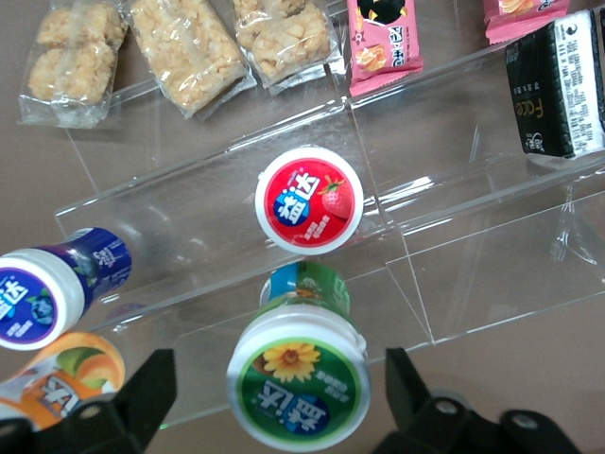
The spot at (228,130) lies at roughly 339 millimetres from the camera.
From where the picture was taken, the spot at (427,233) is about 354 millimetres away.
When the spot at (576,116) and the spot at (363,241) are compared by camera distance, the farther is the spot at (363,241).
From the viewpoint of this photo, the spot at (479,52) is 316 millimetres away.
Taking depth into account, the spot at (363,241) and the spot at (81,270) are 237 millimetres apart.
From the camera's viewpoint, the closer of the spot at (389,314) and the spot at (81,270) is the spot at (81,270).
